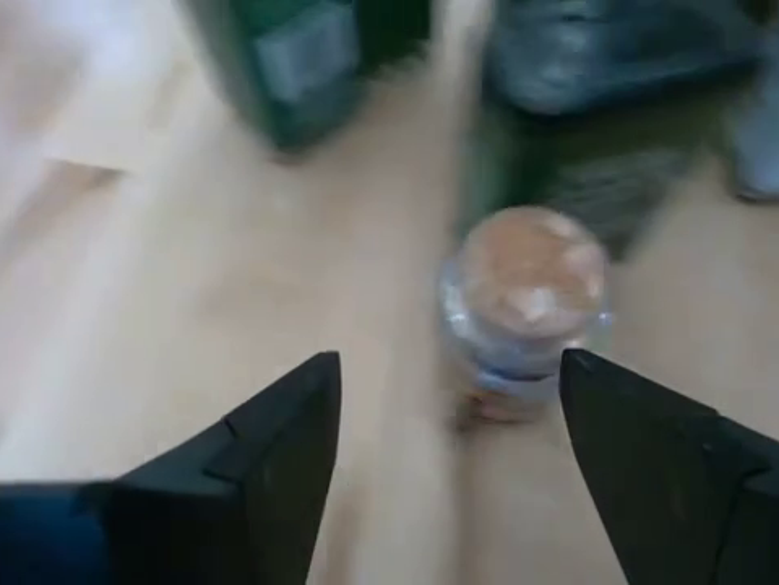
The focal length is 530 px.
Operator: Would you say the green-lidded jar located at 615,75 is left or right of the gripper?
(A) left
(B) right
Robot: (B) right
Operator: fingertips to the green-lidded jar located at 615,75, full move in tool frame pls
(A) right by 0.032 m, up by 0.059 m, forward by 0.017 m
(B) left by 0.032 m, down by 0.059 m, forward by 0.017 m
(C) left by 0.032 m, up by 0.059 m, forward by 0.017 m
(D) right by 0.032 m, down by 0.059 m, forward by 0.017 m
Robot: (A) right by 0.032 m, up by 0.059 m, forward by 0.017 m
